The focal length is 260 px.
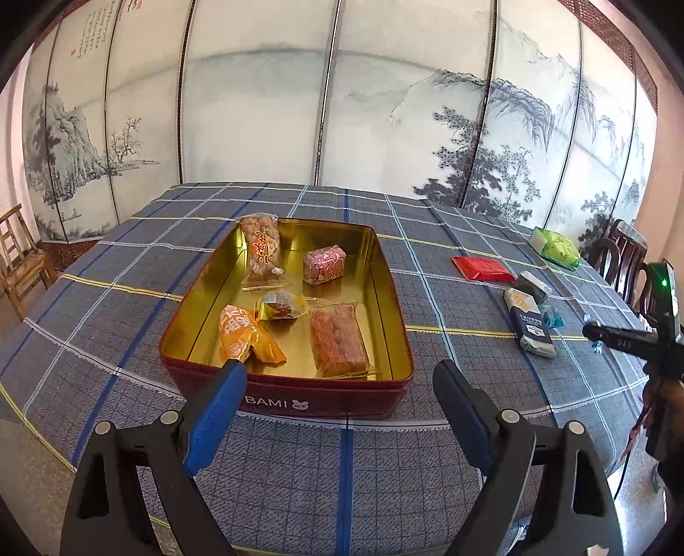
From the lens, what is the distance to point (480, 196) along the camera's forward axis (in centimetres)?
79.7

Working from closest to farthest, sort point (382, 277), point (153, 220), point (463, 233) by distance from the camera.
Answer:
point (382, 277)
point (153, 220)
point (463, 233)

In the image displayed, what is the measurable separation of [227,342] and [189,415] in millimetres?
123

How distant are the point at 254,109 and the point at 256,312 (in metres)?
0.730

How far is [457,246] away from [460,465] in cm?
39.2

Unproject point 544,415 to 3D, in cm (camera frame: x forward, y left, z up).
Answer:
(18.2, -20.3, -12.4)

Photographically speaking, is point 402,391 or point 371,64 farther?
point 371,64

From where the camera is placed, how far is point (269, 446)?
154mm

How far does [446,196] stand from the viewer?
0.804 meters

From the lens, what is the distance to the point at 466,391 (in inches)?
3.18

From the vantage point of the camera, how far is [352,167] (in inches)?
30.21

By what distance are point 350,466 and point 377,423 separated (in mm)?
41

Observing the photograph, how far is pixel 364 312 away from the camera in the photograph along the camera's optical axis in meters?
0.283

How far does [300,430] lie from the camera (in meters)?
0.168

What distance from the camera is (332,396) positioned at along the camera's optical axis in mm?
158

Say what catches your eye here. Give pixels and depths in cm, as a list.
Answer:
- grey wrapped block (532, 287): 34.0 cm
- red packet (481, 269): 37.1 cm
- red tin (299, 398): 15.8 cm
- plaid table (128, 325): 21.1 cm
- navy cracker pack (530, 321): 27.5 cm
- green bag (556, 248): 47.9 cm

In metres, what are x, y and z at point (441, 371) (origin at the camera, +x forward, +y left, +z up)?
(0.098, -0.041, -0.033)

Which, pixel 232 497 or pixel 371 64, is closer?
pixel 232 497
